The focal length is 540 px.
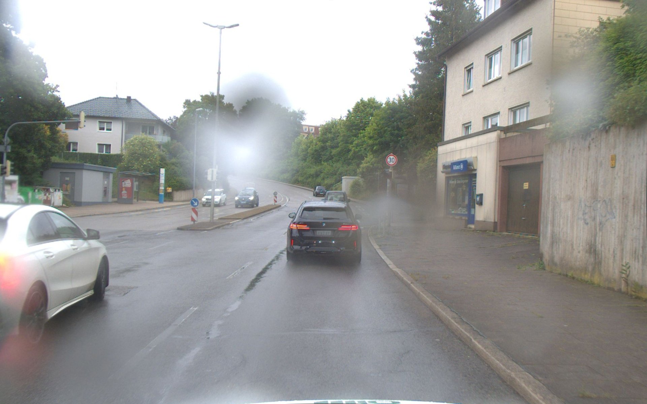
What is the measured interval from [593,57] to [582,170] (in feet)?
7.59

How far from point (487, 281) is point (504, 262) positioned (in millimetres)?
3153

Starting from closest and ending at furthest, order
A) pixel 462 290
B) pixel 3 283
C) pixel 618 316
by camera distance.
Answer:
pixel 3 283, pixel 618 316, pixel 462 290

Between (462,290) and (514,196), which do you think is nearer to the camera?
(462,290)

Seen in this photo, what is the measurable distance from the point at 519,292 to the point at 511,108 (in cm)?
1652

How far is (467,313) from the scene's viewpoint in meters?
6.85

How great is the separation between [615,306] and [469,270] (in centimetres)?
416

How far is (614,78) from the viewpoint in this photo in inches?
402

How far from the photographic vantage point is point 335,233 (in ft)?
41.0

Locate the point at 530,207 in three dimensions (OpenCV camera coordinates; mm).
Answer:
(6690, 293, 18020)

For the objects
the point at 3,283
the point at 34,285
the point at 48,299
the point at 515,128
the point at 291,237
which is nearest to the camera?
the point at 3,283

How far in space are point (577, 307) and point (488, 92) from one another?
19691 millimetres

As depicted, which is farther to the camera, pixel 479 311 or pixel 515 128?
pixel 515 128

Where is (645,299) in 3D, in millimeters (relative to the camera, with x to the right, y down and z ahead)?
(4648, 1415, 7980)

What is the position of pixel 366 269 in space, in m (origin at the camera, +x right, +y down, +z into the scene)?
(0.85, 1.52, 12.33)

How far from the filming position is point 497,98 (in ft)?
80.6

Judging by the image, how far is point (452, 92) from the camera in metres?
30.0

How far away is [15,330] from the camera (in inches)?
194

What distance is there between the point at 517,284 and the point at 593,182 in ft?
7.99

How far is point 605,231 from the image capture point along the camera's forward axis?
9.49 m

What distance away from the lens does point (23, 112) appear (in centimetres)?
3737

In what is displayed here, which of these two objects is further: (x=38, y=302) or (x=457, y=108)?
(x=457, y=108)

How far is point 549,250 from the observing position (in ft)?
38.9
